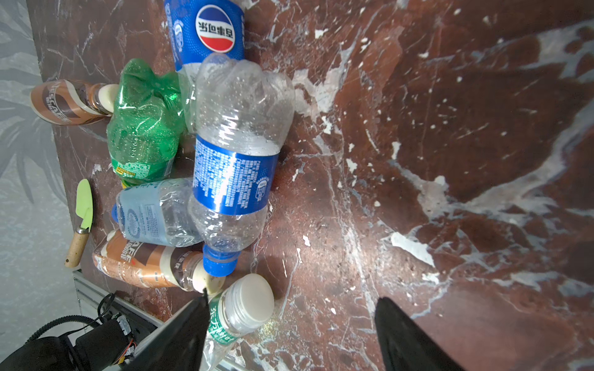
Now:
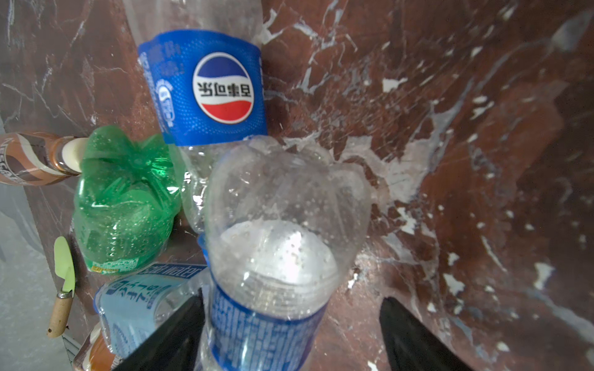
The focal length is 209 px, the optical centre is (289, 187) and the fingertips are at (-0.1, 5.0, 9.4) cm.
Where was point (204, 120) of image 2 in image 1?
[201, 46]
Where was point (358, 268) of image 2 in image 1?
[298, 164]
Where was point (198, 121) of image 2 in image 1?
[197, 47]
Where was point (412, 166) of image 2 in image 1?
[330, 87]
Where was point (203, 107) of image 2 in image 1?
[200, 38]
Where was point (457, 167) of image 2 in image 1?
[353, 85]
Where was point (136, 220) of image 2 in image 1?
[152, 123]
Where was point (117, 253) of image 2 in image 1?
[136, 155]
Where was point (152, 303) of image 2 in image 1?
[158, 184]
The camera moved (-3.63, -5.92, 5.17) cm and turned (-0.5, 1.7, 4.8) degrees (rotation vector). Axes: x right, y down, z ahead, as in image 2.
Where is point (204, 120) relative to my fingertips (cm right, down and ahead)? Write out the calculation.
Same point in image 1: (201, 46)
Lens distortion: small, but non-square pixels can throw off triangulation
Depth ≈ 8.9 cm
Right of the camera = (x - centre x) × depth / focal length = (204 - 289) × 8.9 / 209 = -3.6 cm
Down from the camera = (y - centre y) × depth / focal length = (120 - 187) × 8.9 / 209 = -2.9 cm
Offset = (right, down, depth) - fingertips = (-3.6, -2.9, 8.9) - (-0.1, 5.0, 9.4) = (-3.5, -7.9, -0.5) cm
If I closed now, would that point be between the fingertips? no
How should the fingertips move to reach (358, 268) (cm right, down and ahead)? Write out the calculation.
Same point in image 1: (298, 164)
Lens distortion: small
With the camera's turn undone = (298, 164) rotated by (0.5, -1.7, -4.8) degrees = (290, 162)
Disparity in y = 162 - 268 = -106 px
Pixels from centre = 162 - 187 = -25 px
Depth = (focal length × move down - pixels from centre × move ahead) / disparity = (209 × (-5.92) - (-25) × 5.17) / (-106) = (-1237.28 - (-129.25)) / (-106) = -1108.03 / (-106) = 10.5 cm
Right of the camera ≈ 3.5 cm
Down from the camera ≈ 3.8 cm
Offset = (right, down, depth) - fingertips = (3.5, 3.8, 10.5) - (-0.1, 5.0, 9.4) = (3.6, -1.2, 1.1) cm
If I closed now, would that point be between the fingertips? maybe
